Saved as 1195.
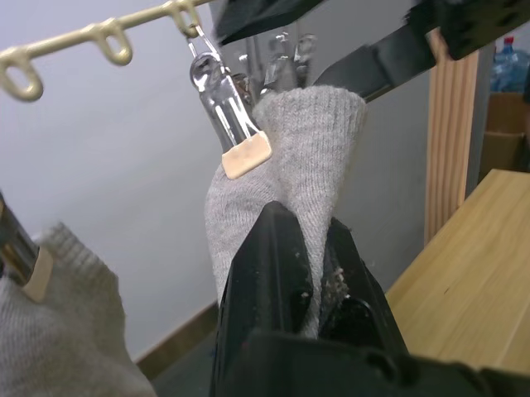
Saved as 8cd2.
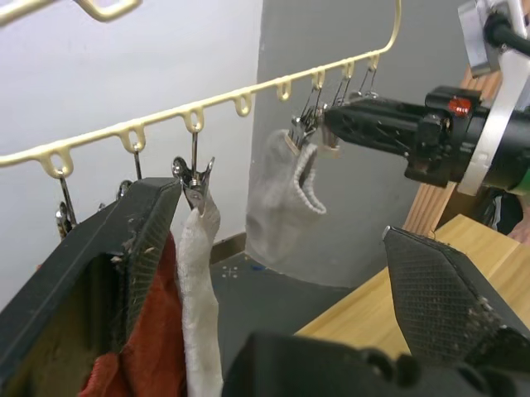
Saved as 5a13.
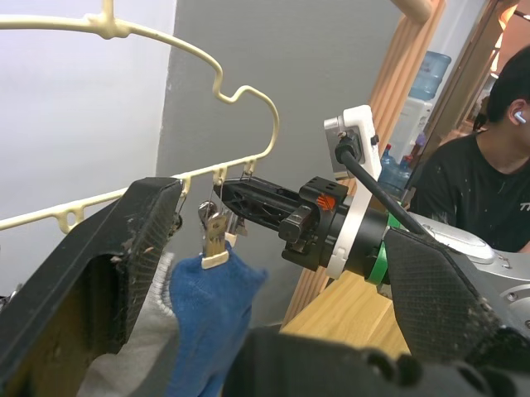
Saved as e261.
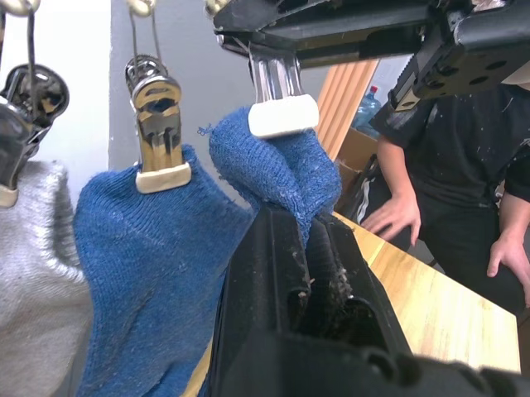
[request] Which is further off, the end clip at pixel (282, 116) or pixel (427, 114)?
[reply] pixel (427, 114)
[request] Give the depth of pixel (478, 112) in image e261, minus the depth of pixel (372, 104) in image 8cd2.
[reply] 64.8 cm
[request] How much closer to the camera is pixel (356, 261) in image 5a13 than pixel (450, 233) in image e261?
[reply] 70.2 cm
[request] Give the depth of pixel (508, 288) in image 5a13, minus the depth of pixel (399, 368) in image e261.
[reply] 18.1 cm
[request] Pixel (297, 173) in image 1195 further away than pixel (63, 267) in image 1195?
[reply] no
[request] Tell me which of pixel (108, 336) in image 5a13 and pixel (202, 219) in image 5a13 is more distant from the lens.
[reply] pixel (202, 219) in image 5a13
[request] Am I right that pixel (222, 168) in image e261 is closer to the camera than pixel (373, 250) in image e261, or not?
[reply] yes
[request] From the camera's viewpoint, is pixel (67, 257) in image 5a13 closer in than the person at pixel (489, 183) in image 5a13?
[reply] yes
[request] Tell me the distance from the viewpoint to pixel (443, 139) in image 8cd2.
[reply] approximately 19.1 cm
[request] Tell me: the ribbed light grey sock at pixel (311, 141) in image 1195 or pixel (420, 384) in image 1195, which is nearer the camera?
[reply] pixel (420, 384) in image 1195
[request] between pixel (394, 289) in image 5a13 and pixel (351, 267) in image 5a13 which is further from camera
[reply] pixel (351, 267) in image 5a13
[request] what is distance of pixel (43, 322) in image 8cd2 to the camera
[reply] approximately 5.3 cm
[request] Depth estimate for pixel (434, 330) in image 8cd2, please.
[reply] approximately 7.8 cm
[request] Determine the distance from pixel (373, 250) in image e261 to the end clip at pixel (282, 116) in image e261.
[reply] approximately 41.5 cm
